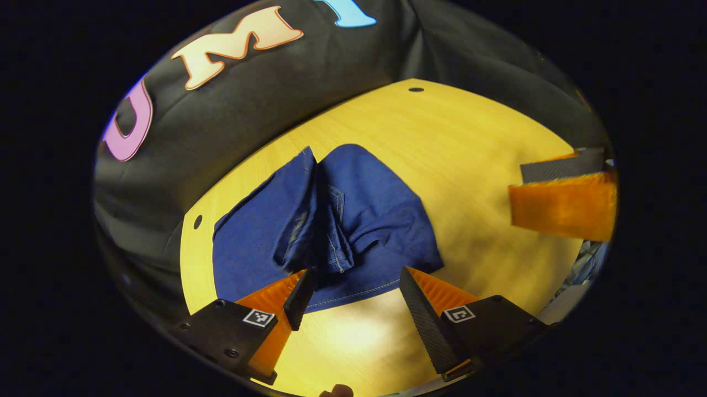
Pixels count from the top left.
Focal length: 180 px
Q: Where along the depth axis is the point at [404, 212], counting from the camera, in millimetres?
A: About 198 mm.
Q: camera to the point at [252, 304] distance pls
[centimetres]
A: Depth: 7.3 cm.
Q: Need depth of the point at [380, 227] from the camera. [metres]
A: 0.199 m or so.
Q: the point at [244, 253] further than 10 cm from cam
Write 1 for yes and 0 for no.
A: 1
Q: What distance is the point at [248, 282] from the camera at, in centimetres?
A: 19.9 cm, roughly.
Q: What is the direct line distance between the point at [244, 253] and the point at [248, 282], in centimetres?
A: Close to 5.2 cm.
